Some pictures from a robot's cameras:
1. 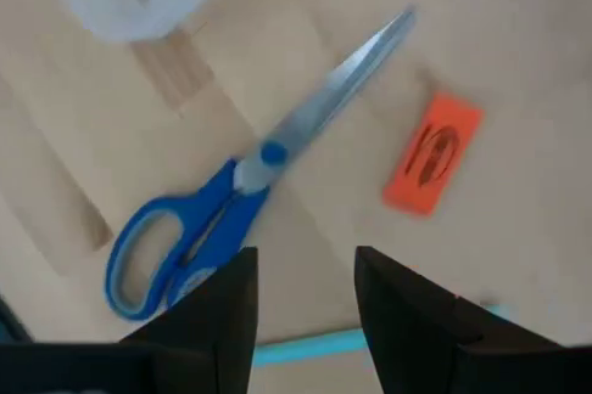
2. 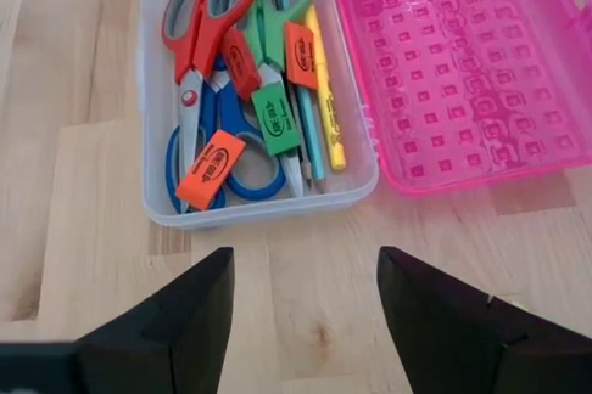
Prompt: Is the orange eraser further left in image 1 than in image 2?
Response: no

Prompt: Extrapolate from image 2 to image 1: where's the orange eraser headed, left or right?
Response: right

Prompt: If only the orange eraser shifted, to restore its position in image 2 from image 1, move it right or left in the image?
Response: left

